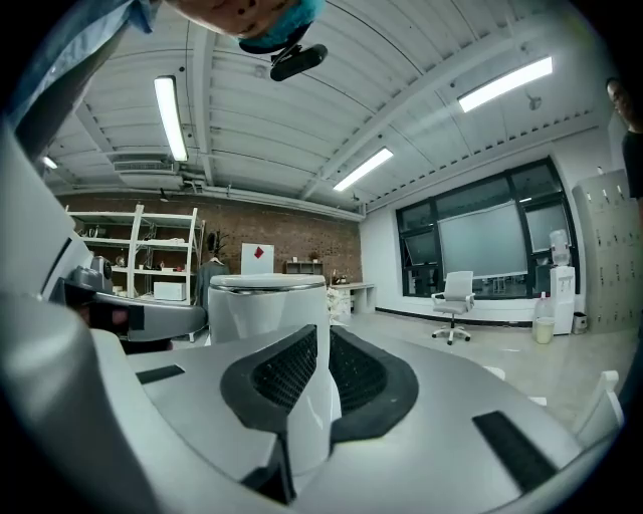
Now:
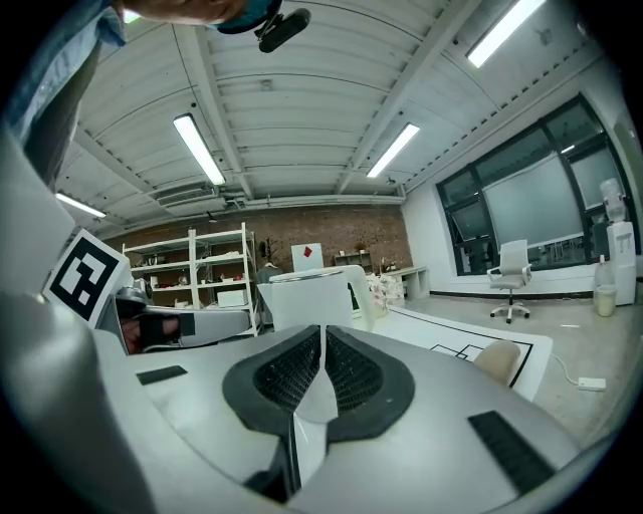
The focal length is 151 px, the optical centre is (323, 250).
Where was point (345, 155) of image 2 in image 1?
[317, 163]
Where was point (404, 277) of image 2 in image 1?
[352, 291]
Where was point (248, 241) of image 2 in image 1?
[197, 230]
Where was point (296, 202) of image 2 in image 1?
[257, 198]
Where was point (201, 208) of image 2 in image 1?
[156, 183]
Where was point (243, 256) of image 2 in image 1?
[188, 245]
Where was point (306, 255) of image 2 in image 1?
[257, 256]
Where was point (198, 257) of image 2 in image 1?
[140, 237]
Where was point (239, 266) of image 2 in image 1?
[182, 256]
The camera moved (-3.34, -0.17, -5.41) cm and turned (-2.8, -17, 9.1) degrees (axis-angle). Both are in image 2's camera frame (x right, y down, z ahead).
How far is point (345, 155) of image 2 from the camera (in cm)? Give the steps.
Match in image 1: (317, 163)
Lens distortion: too large to triangulate
Estimated depth: about 234.9 cm
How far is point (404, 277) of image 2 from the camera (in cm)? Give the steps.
Match in image 1: (352, 291)
Lens distortion: small
With the camera's turn undone = (352, 291) rotated by (2.8, 17, -9.1) degrees = (409, 278)
Parallax in x = 409 - 404 = 5 px, too small to triangulate
Estimated depth: about 338.6 cm
